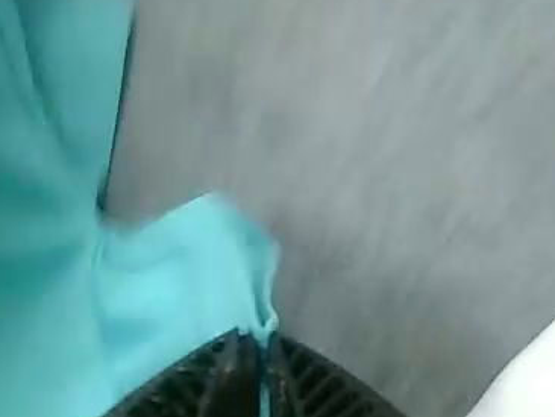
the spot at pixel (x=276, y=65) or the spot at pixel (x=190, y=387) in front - The spot at pixel (x=190, y=387)
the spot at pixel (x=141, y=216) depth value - 23.7 centimeters
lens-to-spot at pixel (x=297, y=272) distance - 23.4 centimeters
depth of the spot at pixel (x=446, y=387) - 22.5 centimeters
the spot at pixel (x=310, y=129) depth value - 24.7 centimeters
